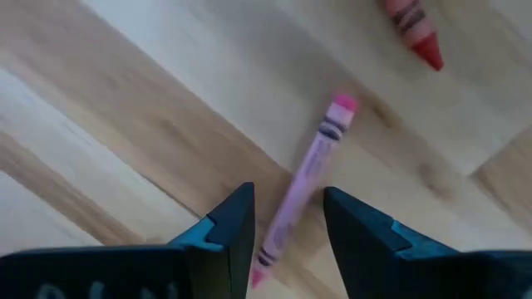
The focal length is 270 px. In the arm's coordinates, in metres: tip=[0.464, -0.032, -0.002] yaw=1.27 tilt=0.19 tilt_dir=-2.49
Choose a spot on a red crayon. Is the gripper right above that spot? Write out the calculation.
Red crayon: at (413, 30)
Where the gripper would land: (297, 194)
Gap right in the picture ≈ 0.036 m
Gap up in the picture ≈ 0.062 m
Picture right, in the arm's axes = (cos(yaw), sin(yaw)) = (cos(1.27), sin(1.27)) = (0.296, 0.955)
Picture up, in the arm's axes = (-sin(yaw), cos(yaw)) = (-0.955, 0.296)
Move = gap right × picture right + gap up × picture up = 0.036 × (0.296, 0.955) + 0.062 × (-0.955, 0.296) = (-0.049, 0.053) m
New position = tip + move = (0.464, -0.032) + (-0.049, 0.053) = (0.415, 0.021) m
Length of the move = √((-0.049)² + 0.053²) = 0.072 m
Lined up (within 0.02 m)? 0.072 ≥ 0.02, so no
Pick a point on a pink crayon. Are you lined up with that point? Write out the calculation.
Pink crayon: at (309, 166)
Where the gripper would land: (297, 194)
Gap right in the picture ≈ 0.004 m
Gap up in the picture ≈ 0.013 m
Picture right, in the arm's axes = (cos(yaw), sin(yaw)) = (cos(1.27), sin(1.27)) = (0.296, 0.955)
Picture up, in the arm's axes = (-sin(yaw), cos(yaw)) = (-0.955, 0.296)
Move = gap right × picture right + gap up × picture up = 0.004 × (0.296, 0.955) + 0.013 × (-0.955, 0.296) = (-0.011, 0.008) m
New position = tip + move = (0.464, -0.032) + (-0.011, 0.008) = (0.453, -0.024) m
Length of the move = √((-0.011)² + 0.008²) = 0.014 m
Lined up (within 0.02 m)? 0.014 < 0.02, so yes
